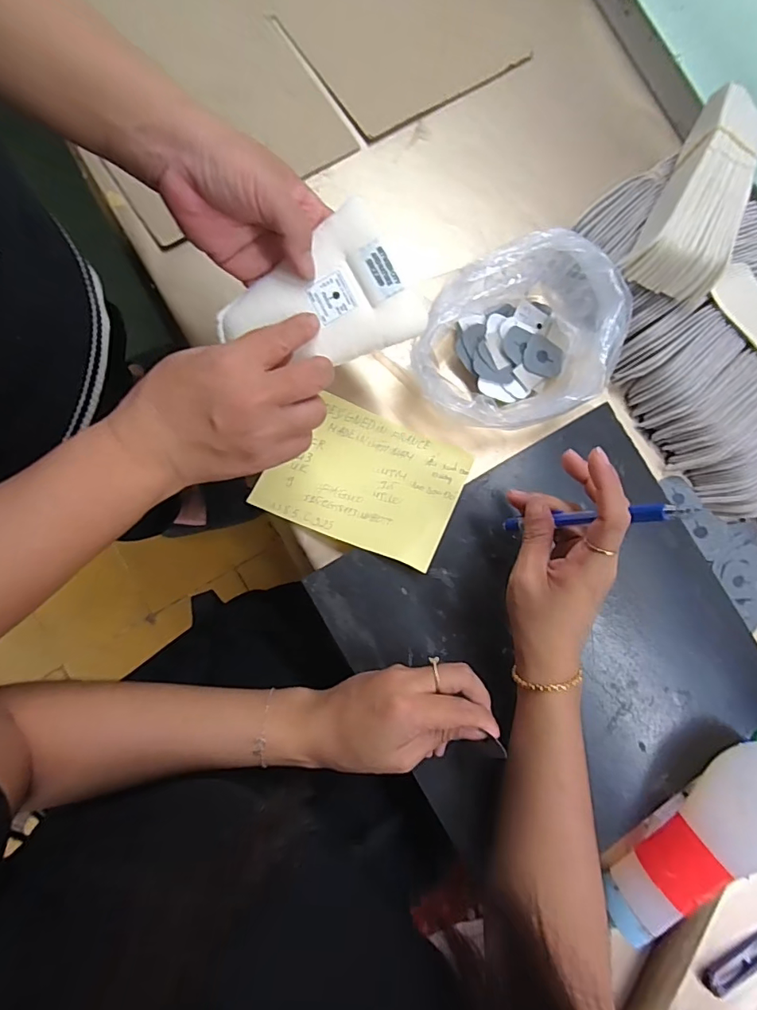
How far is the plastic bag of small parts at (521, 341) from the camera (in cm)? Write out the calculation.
Endpoints: (414, 341), (624, 339)
Physical size ≈ 17.4 cm
Size in the image = √((624 - 414)² + (341 - 339)²) = 210 px
Focal length ≈ 490 px
Depth = focal length · physical size / size in the image = 490 · 17.4 / 210 = 40.6 cm
